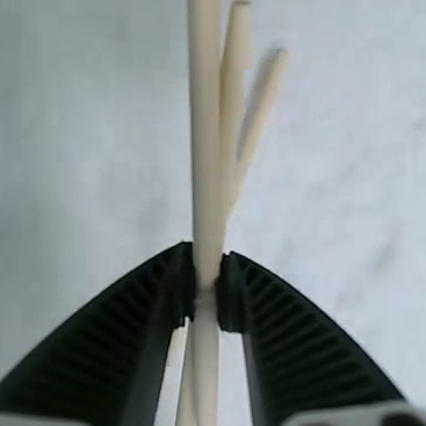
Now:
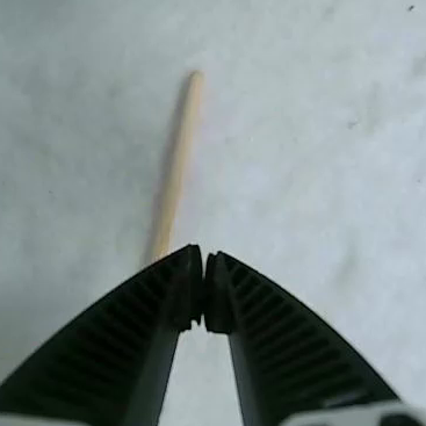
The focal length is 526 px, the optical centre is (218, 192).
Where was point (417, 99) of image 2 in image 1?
out of view
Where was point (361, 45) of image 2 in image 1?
out of view
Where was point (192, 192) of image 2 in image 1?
[257, 168]
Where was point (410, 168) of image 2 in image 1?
out of view
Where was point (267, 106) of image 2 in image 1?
[343, 95]
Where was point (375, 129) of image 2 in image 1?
out of view
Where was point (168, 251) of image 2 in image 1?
[227, 218]
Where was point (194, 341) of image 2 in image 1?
hidden
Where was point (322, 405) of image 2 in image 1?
on the gripper
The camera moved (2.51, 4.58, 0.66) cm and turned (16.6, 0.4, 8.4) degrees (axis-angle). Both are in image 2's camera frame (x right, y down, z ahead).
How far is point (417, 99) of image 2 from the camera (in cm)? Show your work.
Match in image 1: out of view, so can't triangulate
Estimated depth: about 19.0 cm
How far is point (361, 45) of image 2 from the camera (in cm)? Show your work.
Match in image 1: out of view, so can't triangulate
Estimated depth: about 19.1 cm
